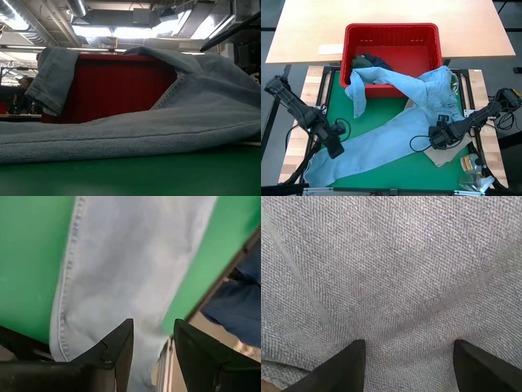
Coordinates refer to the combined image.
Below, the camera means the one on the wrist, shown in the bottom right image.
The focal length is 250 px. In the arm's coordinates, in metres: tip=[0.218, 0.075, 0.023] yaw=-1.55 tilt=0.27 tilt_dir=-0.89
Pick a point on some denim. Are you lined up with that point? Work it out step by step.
Denim: pixel (395, 275)
Going straight down, the gripper lands at: (410, 353)
Offset right in the image ~ -0.009 m
Offset up in the image ~ 0.035 m
Image right, in the arm's axes = (cos(yaw), sin(yaw)) = (cos(-1.55), sin(-1.55)) = (0.021, -1.000)
Image up, in the arm's axes = (-sin(yaw), cos(yaw)) = (1.000, 0.021)
Move = offset right * image right + offset up * image up = -0.009 * (0.021, -1.000) + 0.035 * (1.000, 0.021) = (0.035, 0.010) m
Goal = tip + move = (0.218, 0.075) + (0.035, 0.010) = (0.253, 0.085) m
Length of the move = sqrt(0.035**2 + 0.010**2) = 0.036 m
Lined up (within 0.02 m)? 0.036 >= 0.02, so no
